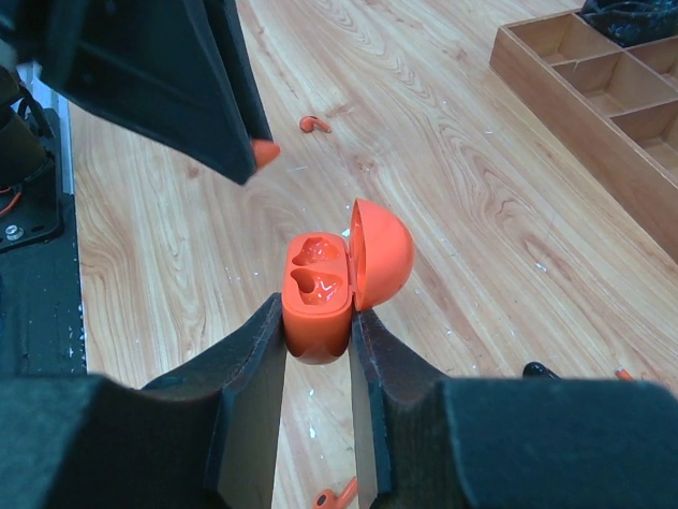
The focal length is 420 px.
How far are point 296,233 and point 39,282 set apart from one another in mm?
221

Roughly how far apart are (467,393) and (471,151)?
16.36 inches

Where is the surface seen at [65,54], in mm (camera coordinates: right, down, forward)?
(-96, -70, 144)

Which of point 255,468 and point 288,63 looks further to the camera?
point 288,63

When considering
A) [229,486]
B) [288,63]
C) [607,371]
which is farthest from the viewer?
[288,63]

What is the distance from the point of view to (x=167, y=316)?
326 mm

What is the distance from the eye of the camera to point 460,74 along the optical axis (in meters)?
0.489

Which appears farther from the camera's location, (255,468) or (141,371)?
(141,371)

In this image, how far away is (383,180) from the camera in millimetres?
397

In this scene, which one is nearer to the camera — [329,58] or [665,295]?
[665,295]

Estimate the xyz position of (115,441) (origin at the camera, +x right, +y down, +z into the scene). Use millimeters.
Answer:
(-21, 18, 39)

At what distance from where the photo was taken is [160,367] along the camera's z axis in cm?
30.2

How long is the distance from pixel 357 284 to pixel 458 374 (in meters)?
0.201

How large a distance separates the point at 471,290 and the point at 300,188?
18.1 cm

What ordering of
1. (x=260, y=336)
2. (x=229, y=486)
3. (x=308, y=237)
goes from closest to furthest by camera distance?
(x=229, y=486) → (x=260, y=336) → (x=308, y=237)

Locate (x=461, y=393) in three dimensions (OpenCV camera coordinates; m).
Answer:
(0.010, 0.011, 0.034)

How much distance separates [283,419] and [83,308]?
7.50 inches

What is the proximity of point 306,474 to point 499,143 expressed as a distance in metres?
0.348

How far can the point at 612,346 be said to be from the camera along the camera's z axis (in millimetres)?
296

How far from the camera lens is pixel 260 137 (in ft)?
0.634

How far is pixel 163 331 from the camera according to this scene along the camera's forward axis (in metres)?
0.319

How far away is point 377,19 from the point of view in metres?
0.570

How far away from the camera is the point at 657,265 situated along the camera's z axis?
331 millimetres
